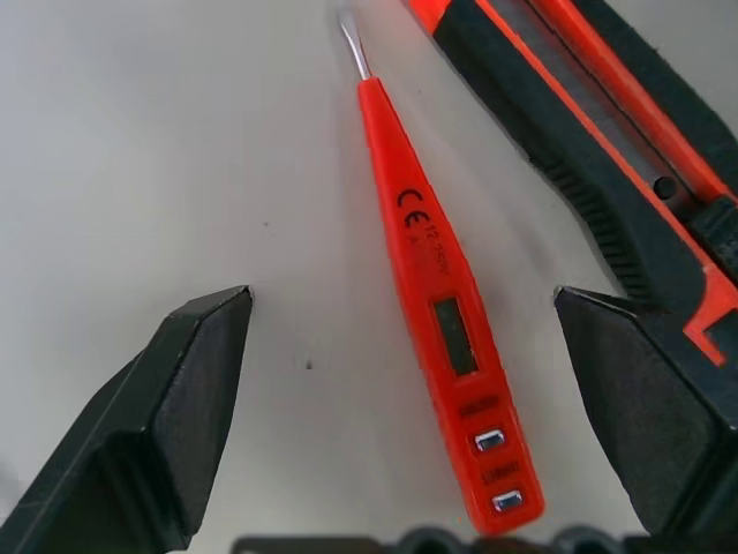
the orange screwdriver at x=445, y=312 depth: 3.8 inches
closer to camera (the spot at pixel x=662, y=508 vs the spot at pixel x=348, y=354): The spot at pixel x=662, y=508
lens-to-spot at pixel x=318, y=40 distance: 4.1 inches
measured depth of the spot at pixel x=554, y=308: 4.3 inches
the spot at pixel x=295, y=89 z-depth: 4.1 inches
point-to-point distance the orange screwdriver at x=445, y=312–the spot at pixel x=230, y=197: 2.1 inches
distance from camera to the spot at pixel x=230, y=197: 4.0 inches
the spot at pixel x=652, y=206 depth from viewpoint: 3.7 inches
